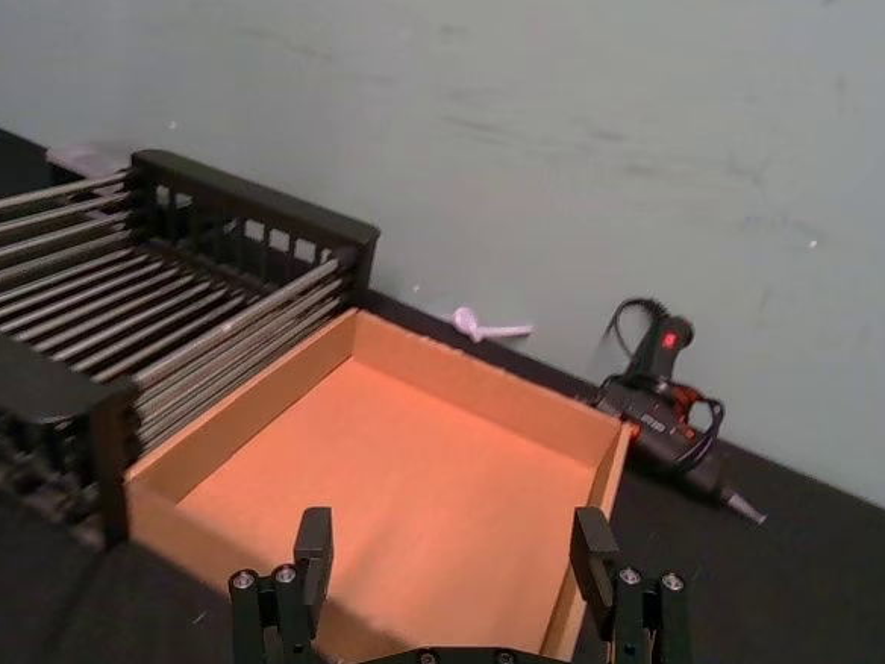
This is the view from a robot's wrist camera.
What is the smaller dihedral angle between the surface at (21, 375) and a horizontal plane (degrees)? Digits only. 1
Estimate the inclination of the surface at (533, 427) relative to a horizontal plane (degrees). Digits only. 85
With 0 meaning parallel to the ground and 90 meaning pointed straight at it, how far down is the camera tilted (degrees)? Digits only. 30
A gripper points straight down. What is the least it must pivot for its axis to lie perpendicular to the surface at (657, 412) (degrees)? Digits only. 33
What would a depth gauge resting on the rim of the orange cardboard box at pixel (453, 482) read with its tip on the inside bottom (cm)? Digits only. 3.8
